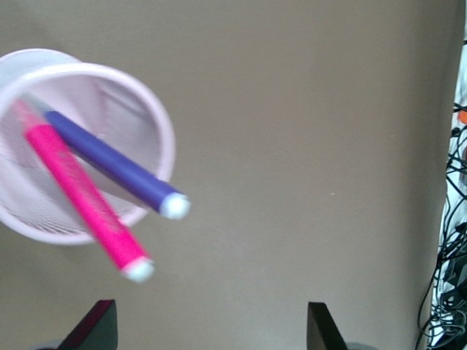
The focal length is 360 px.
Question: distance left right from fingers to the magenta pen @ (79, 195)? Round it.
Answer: 6 centimetres to the left.

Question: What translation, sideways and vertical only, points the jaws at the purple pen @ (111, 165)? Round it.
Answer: 5 centimetres to the left / 7 centimetres up.

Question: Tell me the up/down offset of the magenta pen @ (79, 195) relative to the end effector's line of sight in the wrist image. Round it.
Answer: 5 centimetres up.

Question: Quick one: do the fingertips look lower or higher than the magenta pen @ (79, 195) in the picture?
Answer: Lower.

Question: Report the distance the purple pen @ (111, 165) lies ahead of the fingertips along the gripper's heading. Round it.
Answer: Around 2 centimetres.

